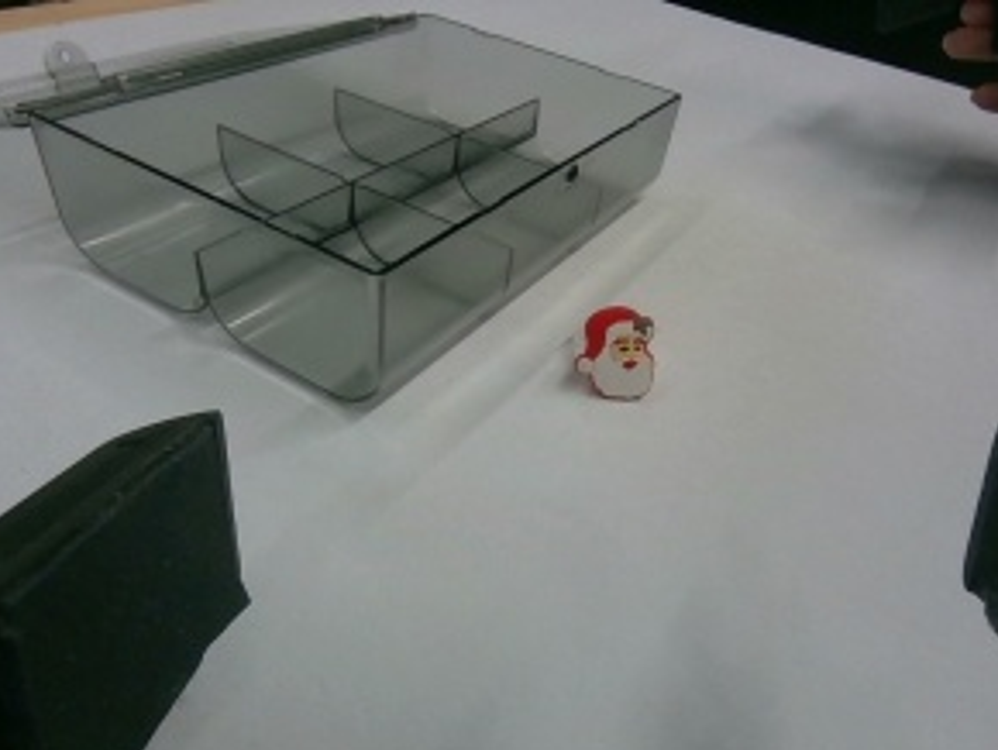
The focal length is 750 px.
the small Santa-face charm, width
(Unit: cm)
1.8 centimetres
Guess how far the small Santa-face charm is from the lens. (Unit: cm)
20.9 centimetres
